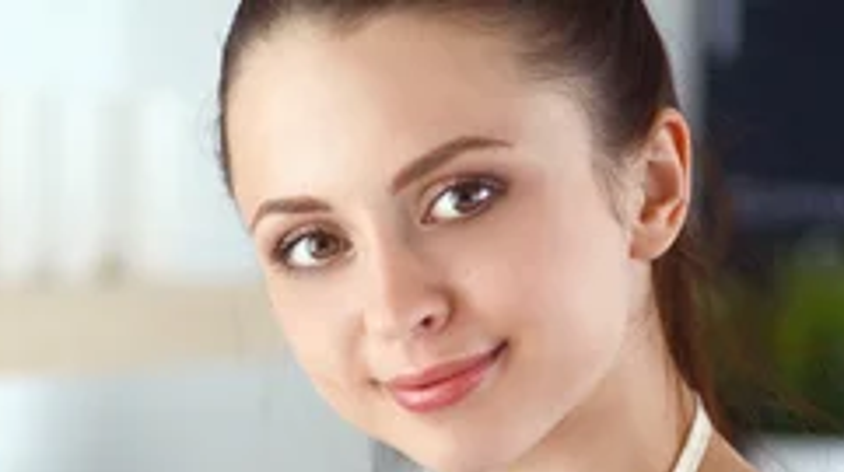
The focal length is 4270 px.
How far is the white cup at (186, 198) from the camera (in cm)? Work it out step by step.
Edges: (183, 95), (183, 281)
Actual span ~ 12.0 cm
Apparent span = 281 - 95 = 186 px
Depth = focal length * actual span / apparent span = 4270 * 12.0 / 186 = 275.5 cm
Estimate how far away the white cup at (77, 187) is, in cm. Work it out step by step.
Edges: (83, 90), (80, 282)
Actual span ~ 11.9 cm
Apparent span = sqrt((83 - 80)**2 + (282 - 90)**2) = 192 px
Depth = focal length * actual span / apparent span = 4270 * 11.9 / 192 = 264.7 cm
